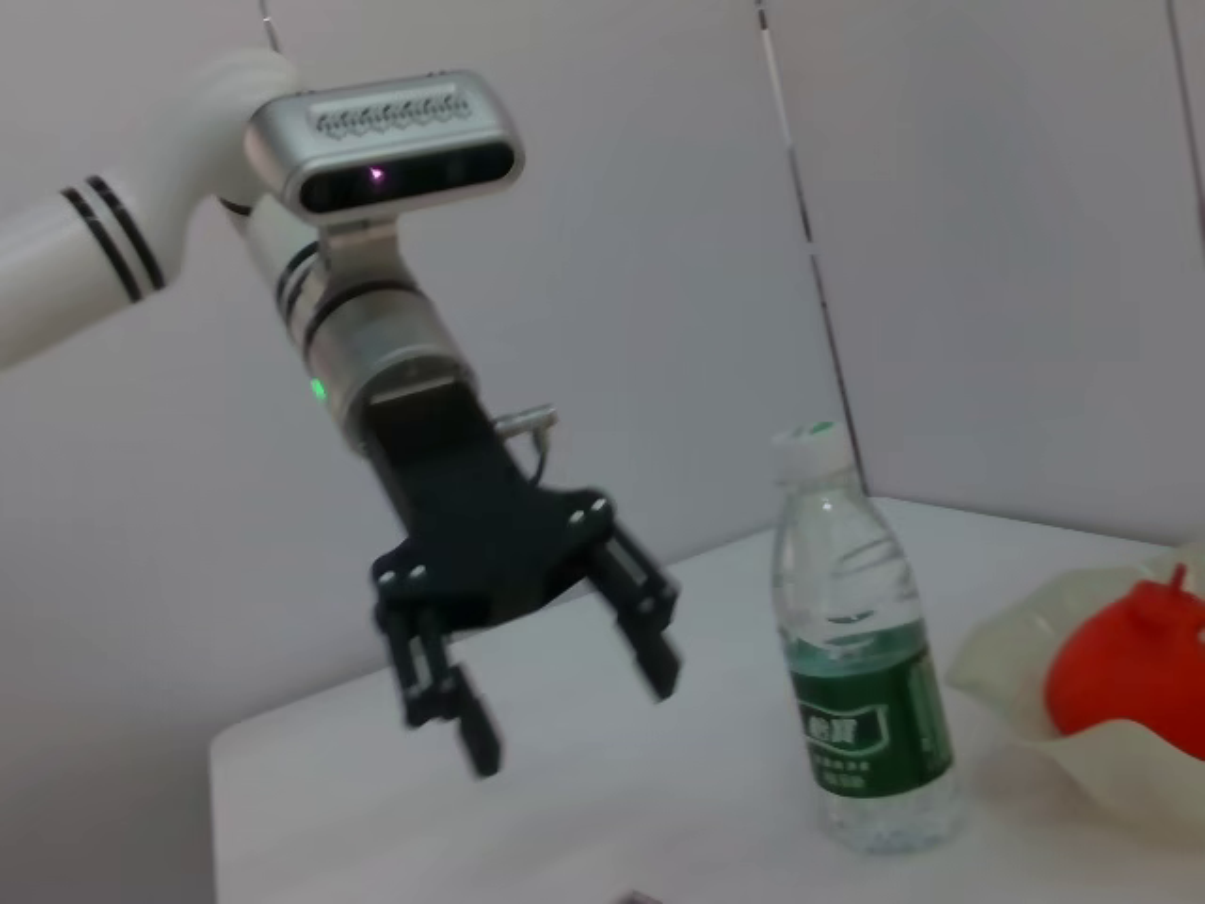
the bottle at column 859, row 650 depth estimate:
45.5 cm
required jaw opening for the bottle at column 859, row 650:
5.9 cm
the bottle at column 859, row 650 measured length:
17.6 cm
